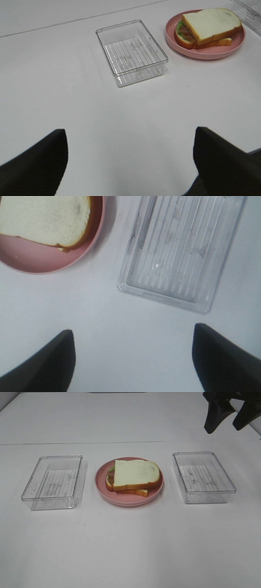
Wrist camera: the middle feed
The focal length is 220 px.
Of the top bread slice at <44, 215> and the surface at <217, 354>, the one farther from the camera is the top bread slice at <44, 215>.
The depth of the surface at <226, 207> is 33.1 cm.
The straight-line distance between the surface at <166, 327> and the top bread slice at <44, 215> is 24.4 cm.
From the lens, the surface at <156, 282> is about 35.2 cm away.
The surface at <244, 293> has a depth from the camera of 34.4 cm.
